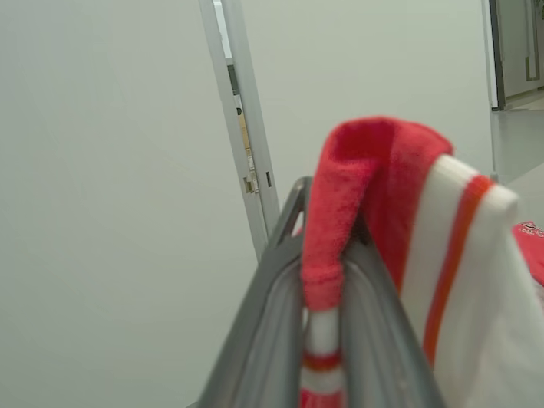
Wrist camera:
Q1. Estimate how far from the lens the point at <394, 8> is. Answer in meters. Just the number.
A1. 0.963

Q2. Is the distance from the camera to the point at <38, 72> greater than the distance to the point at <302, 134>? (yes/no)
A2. no

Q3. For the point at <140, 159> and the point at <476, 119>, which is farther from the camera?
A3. point at <476, 119>

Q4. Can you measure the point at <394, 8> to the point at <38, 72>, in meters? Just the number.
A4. 0.857

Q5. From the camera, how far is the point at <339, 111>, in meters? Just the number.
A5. 0.913

